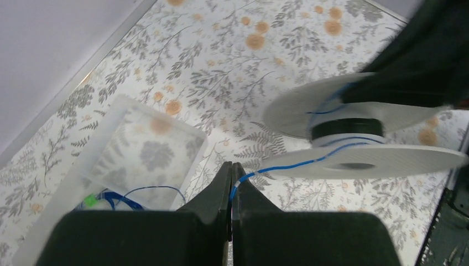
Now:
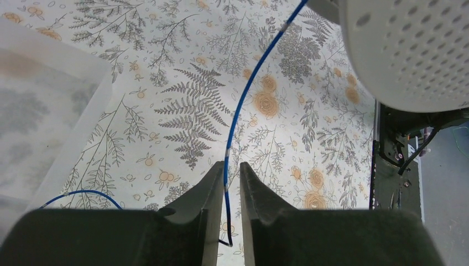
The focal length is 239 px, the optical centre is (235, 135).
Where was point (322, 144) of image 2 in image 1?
[375, 188]
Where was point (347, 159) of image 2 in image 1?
[401, 205]
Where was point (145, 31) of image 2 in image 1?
[232, 93]
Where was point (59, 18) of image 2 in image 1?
[181, 91]
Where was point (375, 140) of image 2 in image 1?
[447, 188]
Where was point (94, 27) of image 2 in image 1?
[200, 95]
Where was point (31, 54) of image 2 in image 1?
[167, 120]
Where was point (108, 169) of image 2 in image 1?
hidden
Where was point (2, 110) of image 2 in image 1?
[154, 154]
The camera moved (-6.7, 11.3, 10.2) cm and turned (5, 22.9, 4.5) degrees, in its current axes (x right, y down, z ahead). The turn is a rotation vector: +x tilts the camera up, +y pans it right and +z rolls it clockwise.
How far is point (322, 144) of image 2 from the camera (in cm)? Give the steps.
Match in image 1: (375, 188)
Lens distortion: small
Corrected for the turn = (375, 188) rotated by (-5, -22.9, -4.5) degrees = (272, 195)
Disparity in y = 195 − 144 = 51 px
Pixels from centre = 195 − 135 = 60 px
Depth = (focal length × move down − pixels from centre × move ahead) / disparity = (239 × 11.3 − 60 × 10.2) / 51 = (2700.7 − 612) / 51 = 2088.7 / 51 = 41.0 cm
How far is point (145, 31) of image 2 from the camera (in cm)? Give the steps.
Match in image 1: (232, 93)
Lens distortion: small
Corrected for the turn = (232, 93) rotated by (-5, -22.9, -4.5) degrees = (128, 116)
Disparity in y = 116 − 31 = 85 px
Pixels from centre = 116 − 135 = -19 px
Depth = (focal length × move down − pixels from centre × move ahead) / disparity = (239 × 11.3 − (-19) × 10.2) / 85 = (2700.7 − (-193.8)) / 85 = 2894.5 / 85 = 34.1 cm
